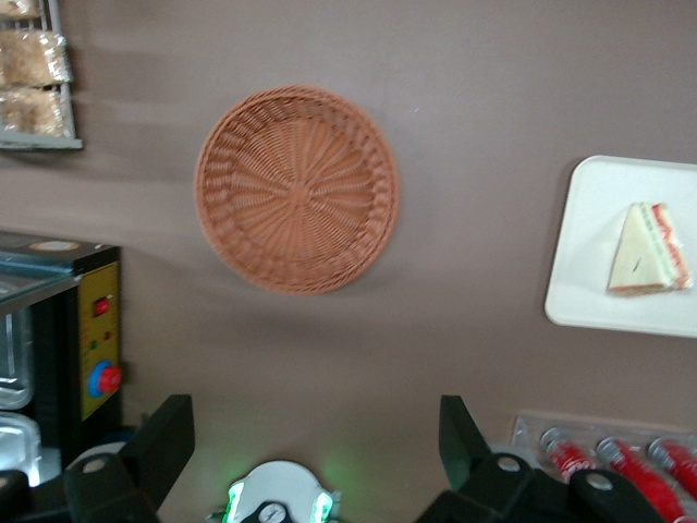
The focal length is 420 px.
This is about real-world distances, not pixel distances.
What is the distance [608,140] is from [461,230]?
25.1 centimetres

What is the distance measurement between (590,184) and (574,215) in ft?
0.17

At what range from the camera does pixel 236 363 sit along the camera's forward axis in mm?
726

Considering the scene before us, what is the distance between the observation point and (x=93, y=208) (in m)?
0.67

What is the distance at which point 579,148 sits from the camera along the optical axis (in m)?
0.63

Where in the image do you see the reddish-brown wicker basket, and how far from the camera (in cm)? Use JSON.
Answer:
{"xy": [296, 203], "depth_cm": 64.8}

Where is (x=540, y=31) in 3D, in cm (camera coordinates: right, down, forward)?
(26.8, -33.4, 59.4)

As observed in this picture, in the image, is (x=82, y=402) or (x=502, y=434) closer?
(x=82, y=402)

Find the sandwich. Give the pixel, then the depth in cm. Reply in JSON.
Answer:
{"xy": [648, 251], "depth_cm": 59.5}

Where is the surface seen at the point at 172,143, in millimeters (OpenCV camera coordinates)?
(-274, -190, 644)

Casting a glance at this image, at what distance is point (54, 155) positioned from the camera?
0.65 metres

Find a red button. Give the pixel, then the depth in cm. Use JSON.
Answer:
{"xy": [101, 307], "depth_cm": 64.2}

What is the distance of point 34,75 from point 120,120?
0.11m

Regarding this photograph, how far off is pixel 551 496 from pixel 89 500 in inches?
4.12

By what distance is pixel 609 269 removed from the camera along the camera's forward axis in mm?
666

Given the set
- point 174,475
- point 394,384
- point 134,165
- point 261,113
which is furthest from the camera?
point 394,384

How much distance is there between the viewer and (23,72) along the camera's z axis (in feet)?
1.91

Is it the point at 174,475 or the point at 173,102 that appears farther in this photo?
the point at 173,102

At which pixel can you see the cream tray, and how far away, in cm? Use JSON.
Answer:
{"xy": [594, 283], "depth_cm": 67.1}

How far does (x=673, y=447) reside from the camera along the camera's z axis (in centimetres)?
71.8

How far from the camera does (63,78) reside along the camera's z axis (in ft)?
1.93
